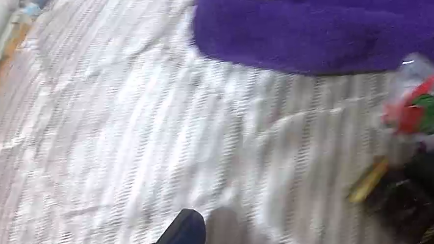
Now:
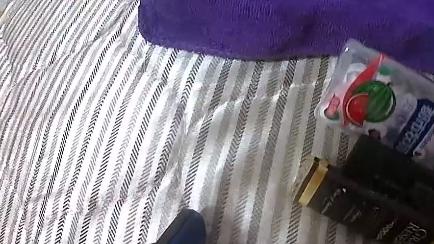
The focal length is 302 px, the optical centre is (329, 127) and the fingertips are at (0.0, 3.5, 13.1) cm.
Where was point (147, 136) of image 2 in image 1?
[207, 149]
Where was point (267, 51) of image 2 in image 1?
[325, 66]
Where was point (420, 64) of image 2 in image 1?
out of view
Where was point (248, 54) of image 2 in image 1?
[306, 69]
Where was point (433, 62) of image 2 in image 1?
out of view
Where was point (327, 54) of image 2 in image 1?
[384, 69]
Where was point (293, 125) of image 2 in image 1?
[353, 138]
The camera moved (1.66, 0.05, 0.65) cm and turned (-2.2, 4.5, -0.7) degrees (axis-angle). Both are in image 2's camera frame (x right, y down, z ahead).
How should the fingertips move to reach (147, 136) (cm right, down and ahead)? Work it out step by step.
Same point in image 1: (207, 149)
Lens distortion: too large to triangulate
Estimated depth ~ 12.2 cm
Right of the camera ~ -8.4 cm
Down from the camera ~ 0.4 cm
Offset = (right, down, depth) - fingertips = (-8.4, 0.4, 12.2) - (0.0, 3.5, 13.1) = (-8.4, -3.1, -0.9) cm
If I closed now, would that point be between the fingertips? no
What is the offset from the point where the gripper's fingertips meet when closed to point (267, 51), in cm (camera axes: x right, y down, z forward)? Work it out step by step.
Same point in image 1: (325, 66)
Lens distortion: too large to triangulate
Estimated depth ~ 13.6 cm
Right of the camera = (x - centre x) * depth / focal length = (267 - 329) * 13.6 / 302 = -2.8 cm
Down from the camera = (y - centre y) * depth / focal length = (51 - 127) * 13.6 / 302 = -3.4 cm
Offset = (right, down, depth) - fingertips = (-2.8, -3.4, 13.6) - (0.0, 3.5, 13.1) = (-2.8, -6.9, 0.5) cm
If I closed now, would that point be between the fingertips? no
